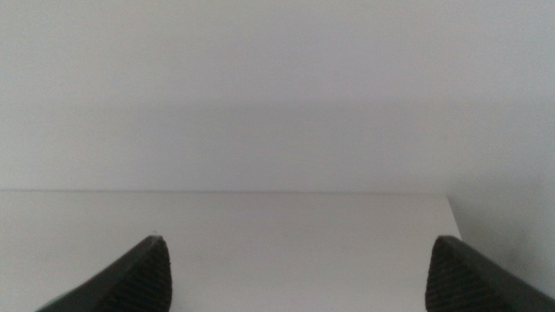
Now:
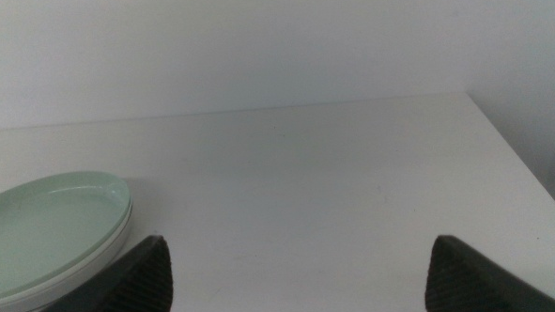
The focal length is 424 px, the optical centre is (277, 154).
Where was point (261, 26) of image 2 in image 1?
[271, 131]
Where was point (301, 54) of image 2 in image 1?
[306, 153]
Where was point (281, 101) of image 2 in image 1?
[284, 185]
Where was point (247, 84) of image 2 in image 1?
[255, 171]
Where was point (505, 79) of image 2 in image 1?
[484, 185]
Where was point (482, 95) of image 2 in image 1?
[462, 195]
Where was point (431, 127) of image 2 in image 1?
[413, 237]
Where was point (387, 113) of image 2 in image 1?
[377, 211]
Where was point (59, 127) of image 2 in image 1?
[83, 195]
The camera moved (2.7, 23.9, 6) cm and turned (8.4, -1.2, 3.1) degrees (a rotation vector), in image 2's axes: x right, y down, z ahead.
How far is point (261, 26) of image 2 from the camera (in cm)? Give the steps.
In image 1: (271, 131)
Lens distortion: small
Corrected for the turn = (271, 131) rotated by (-8.4, 1.2, -3.1) degrees = (280, 193)
Disparity in y = 193 - 26 = 167 px
Pixels from centre = 193 - 154 = 39 px
Depth = (focal length * move down - pixels from centre * move ahead) / disparity = (424 * 23.9 - 39 * 6) / 167 = (10133.6 - 234) / 167 = 9899.6 / 167 = 59.3 cm
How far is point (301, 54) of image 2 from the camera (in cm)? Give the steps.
In image 1: (306, 153)
Lens distortion: small
Corrected for the turn = (306, 153) rotated by (-8.4, 1.2, -3.1) degrees = (317, 214)
Disparity in y = 214 - 54 = 160 px
Pixels from centre = 214 - 154 = 60 px
Depth = (focal length * move down - pixels from centre * move ahead) / disparity = (424 * 23.9 - 60 * 6) / 160 = (10133.6 - 360) / 160 = 9773.6 / 160 = 61.1 cm
